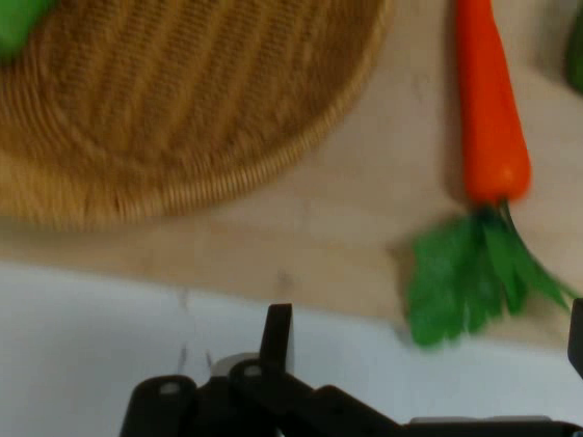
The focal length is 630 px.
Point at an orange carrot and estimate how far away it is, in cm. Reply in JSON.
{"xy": [492, 114], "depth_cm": 38.5}
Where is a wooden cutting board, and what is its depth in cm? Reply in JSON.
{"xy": [339, 238], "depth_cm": 39.4}
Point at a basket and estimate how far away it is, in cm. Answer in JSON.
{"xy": [204, 196], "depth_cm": 36.1}
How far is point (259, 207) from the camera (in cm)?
39.6
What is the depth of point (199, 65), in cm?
40.8
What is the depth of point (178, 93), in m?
0.403
